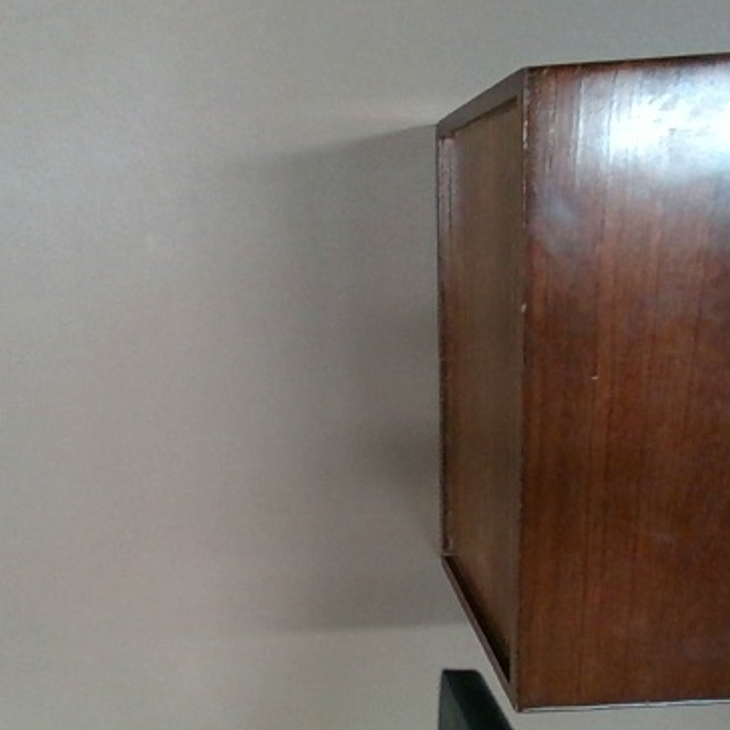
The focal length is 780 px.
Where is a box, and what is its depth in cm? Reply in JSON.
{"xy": [676, 370], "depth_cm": 39.4}
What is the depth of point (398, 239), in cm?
58.8
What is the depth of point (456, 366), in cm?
55.7
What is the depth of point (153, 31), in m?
0.558
